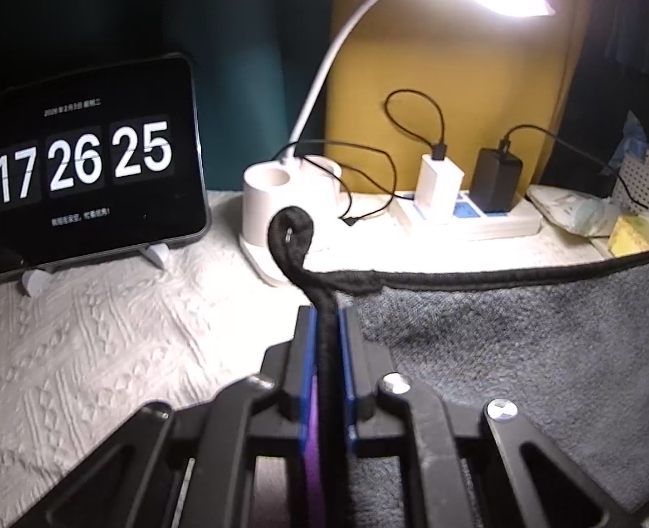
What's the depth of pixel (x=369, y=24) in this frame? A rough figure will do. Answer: 26 centimeters
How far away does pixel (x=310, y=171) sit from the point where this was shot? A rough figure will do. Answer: 30 centimeters
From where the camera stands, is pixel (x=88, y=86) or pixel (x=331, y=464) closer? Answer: pixel (x=331, y=464)
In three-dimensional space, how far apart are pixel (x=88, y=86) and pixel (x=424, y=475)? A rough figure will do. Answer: 36 centimeters
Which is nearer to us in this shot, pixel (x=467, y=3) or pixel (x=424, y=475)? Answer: pixel (x=424, y=475)
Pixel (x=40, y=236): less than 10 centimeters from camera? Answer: no
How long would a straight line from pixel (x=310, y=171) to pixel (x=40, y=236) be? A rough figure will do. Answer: 26 centimeters
